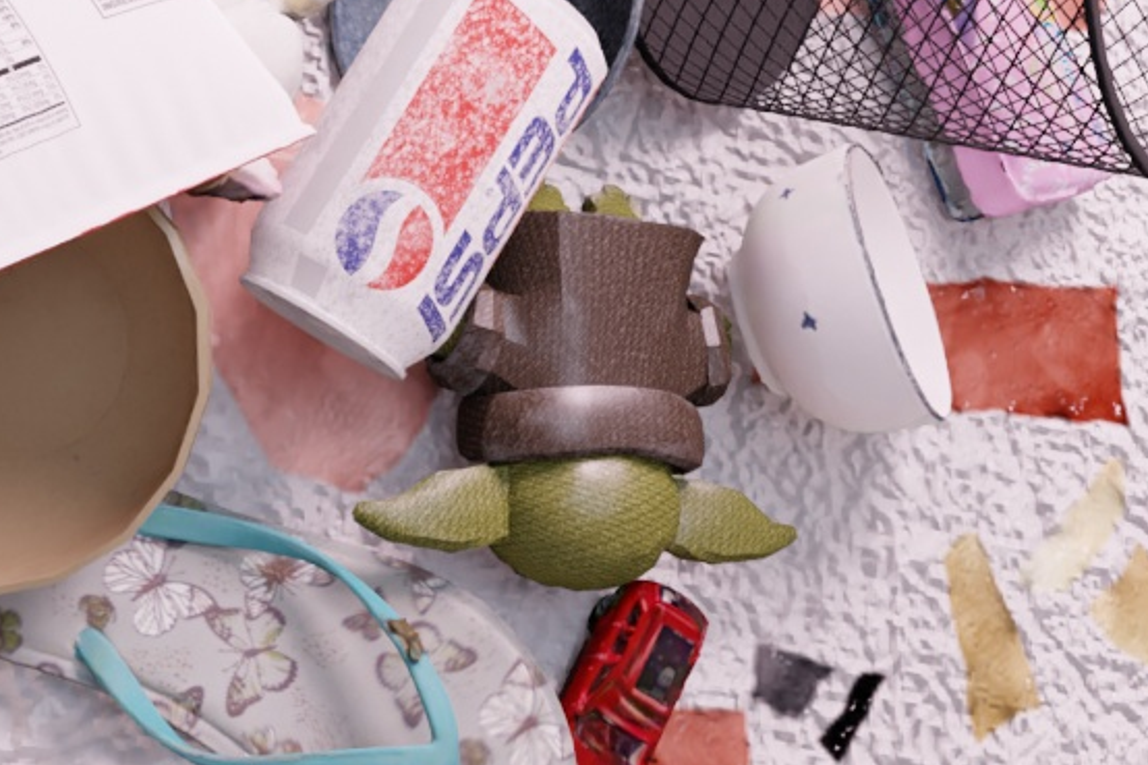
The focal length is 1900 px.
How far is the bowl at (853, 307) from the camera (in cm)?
75.2
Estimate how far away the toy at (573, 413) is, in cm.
71.0
